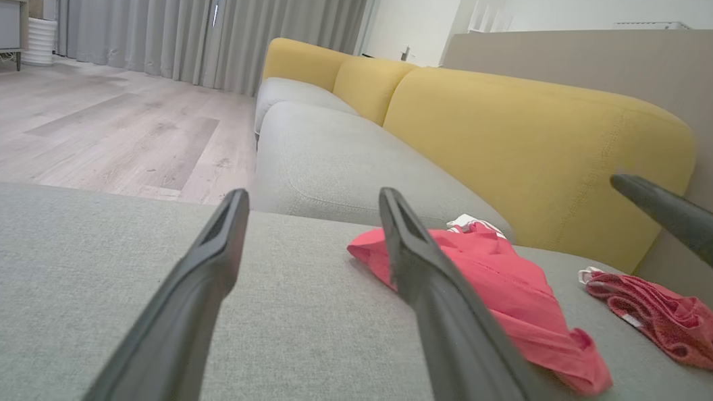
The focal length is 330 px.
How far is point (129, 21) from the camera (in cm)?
316.1
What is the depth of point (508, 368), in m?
0.071
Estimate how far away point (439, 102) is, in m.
1.262
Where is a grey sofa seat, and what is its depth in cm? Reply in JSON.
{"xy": [330, 156], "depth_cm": 81.0}
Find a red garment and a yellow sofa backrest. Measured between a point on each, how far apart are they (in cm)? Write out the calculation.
Red garment: pixel (508, 280), depth ≈ 27.5 cm
Yellow sofa backrest: pixel (531, 140), depth ≈ 81.3 cm
Offset across the image ≈ 42.0 cm
Depth offset = 81.3 - 27.5 = 53.8 cm
Total distance = √(offset across the image² + depth offset²) = √(42.0² + 53.8²) = 68.3 cm
